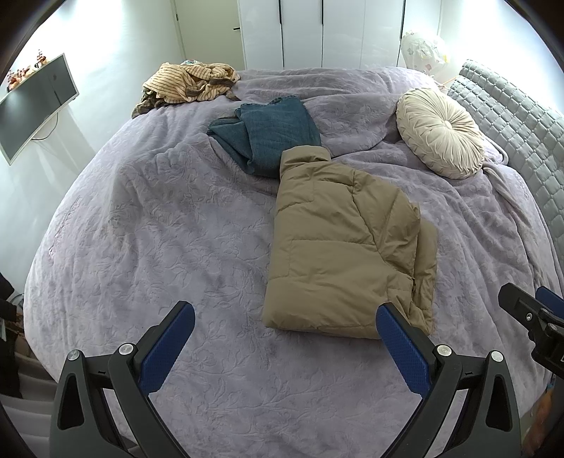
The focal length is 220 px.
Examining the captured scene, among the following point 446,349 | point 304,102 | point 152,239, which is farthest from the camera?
point 304,102

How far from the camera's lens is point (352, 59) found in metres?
1.450

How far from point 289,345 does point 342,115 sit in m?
0.626

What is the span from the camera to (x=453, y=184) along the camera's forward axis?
51.7 cm

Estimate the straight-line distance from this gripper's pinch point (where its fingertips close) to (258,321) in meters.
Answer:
0.242

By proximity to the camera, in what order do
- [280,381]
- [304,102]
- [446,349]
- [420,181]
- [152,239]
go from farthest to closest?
[304,102] → [420,181] → [152,239] → [280,381] → [446,349]

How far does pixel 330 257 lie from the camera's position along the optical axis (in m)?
0.303

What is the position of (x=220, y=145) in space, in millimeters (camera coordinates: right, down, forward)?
(-152, -229, 474)

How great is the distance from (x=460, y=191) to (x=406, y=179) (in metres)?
0.200

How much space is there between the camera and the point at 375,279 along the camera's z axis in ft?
0.932

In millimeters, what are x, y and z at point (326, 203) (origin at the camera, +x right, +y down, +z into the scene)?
(67, -60, 339)

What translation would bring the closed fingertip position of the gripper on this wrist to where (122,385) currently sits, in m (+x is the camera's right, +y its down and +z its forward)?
(-0.053, 0.013, -0.085)

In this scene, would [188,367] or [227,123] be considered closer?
[188,367]

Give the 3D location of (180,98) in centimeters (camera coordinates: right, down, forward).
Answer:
(-51.9, -72.0, 84.1)

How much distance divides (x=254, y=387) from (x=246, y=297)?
0.158 meters

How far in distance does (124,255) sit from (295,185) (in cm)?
41.9

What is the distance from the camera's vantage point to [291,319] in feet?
0.915

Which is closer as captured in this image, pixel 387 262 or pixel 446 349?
pixel 446 349

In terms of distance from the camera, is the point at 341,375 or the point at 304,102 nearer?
the point at 341,375

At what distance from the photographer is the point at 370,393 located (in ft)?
0.893

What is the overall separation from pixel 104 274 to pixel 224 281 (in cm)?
32.2

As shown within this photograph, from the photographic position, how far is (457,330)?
31.2cm

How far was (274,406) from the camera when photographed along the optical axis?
26.7 centimetres

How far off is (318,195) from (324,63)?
6.651 ft

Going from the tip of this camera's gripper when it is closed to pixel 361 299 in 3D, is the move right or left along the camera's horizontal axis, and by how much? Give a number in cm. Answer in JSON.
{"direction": "right", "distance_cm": 10.0}

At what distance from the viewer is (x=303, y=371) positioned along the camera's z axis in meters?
0.299

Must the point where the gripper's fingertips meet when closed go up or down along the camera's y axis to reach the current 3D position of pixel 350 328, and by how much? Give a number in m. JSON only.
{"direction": "down", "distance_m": 0.078}
